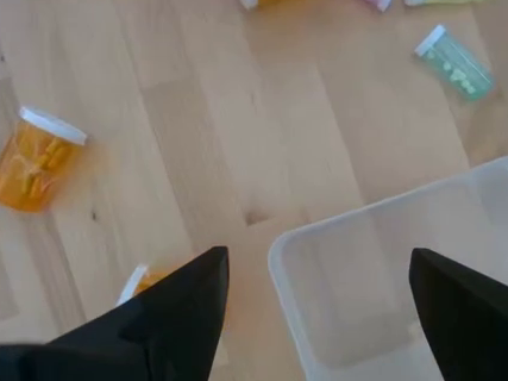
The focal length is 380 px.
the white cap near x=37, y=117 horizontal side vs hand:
left
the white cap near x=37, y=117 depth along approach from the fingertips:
16.3 cm
